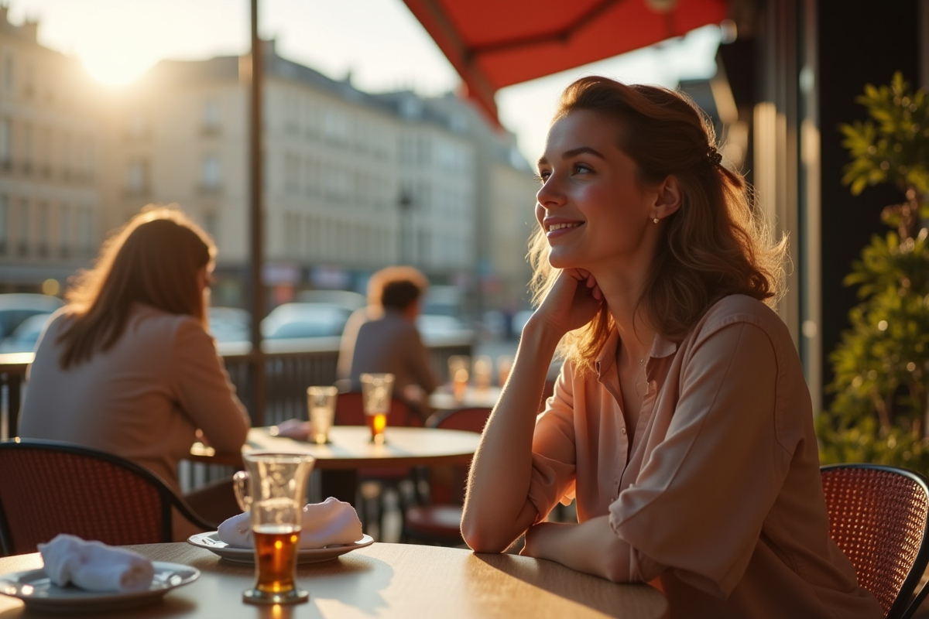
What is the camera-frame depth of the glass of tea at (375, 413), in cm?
325.2
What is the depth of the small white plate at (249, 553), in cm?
147.2
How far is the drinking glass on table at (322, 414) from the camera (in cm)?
314.5
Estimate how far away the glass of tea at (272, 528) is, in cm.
119.4
